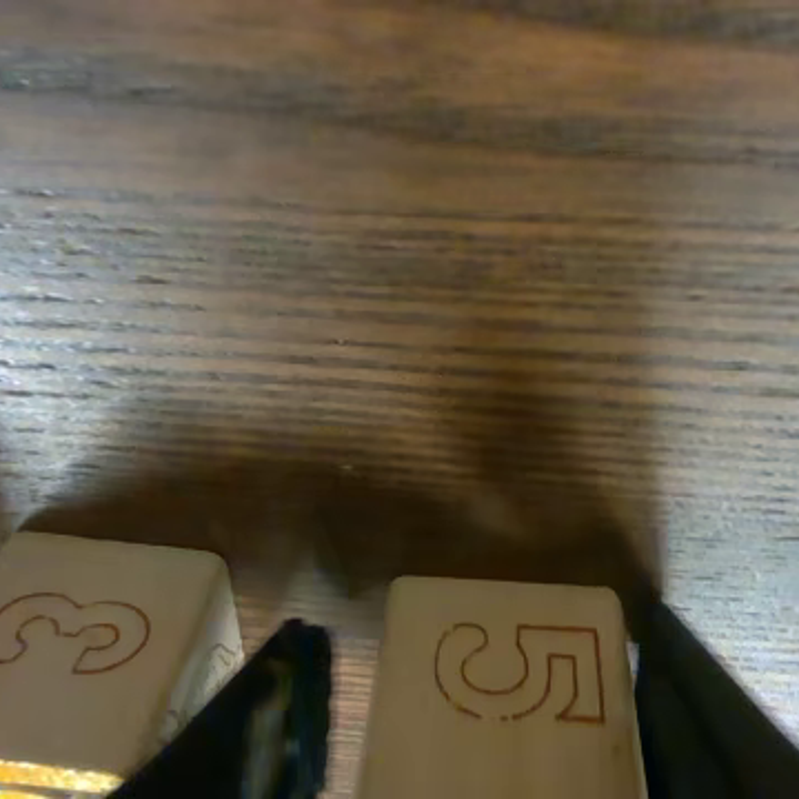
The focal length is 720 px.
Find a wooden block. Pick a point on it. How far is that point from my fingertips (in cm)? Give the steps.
Where the fingertips would meet: pixel (448, 656), depth ≈ 9.5 cm
Wooden block: pixel (502, 706), depth ≈ 7.5 cm
Ahead = object depth − fingertip depth = 7.5 − 9.5 = -2.0 cm
Right of the fingertips ≈ 0.6 cm
Down from the fingertips ≈ -0.2 cm
Total distance = √(ahead² + right² + down²) = √((-2.0)² + 0.6² + (-0.2)²) = 2.1 cm
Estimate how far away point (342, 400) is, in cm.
7.9
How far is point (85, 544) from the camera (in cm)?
9.4
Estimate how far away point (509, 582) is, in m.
0.090
